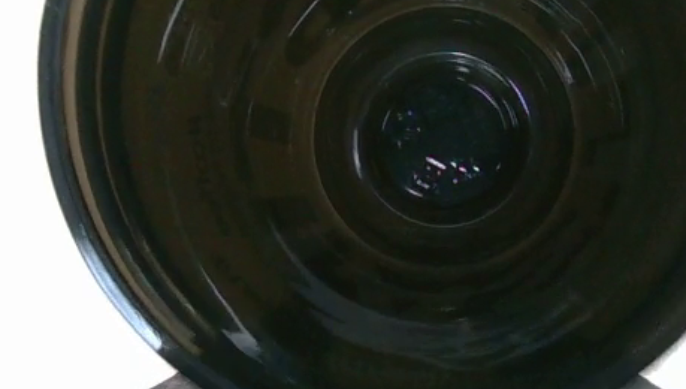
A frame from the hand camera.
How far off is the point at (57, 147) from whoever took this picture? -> around 8.8 cm
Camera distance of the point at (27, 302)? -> around 20.4 cm
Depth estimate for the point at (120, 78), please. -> around 9.7 cm
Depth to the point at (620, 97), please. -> around 10.9 cm
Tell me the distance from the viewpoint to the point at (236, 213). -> around 11.3 cm
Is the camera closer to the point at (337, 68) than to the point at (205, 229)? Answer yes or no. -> no
